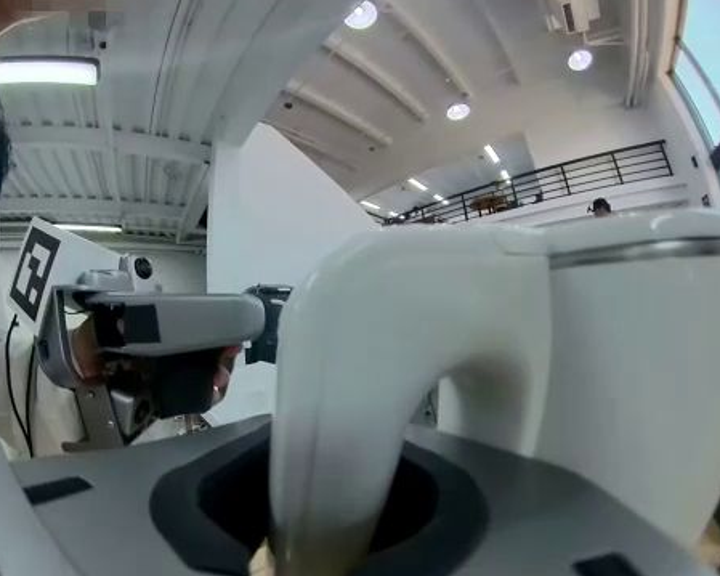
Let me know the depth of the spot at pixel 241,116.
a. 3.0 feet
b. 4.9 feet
b
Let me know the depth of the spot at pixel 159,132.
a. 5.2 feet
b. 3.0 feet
a
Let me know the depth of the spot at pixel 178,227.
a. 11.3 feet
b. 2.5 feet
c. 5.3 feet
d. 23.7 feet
a
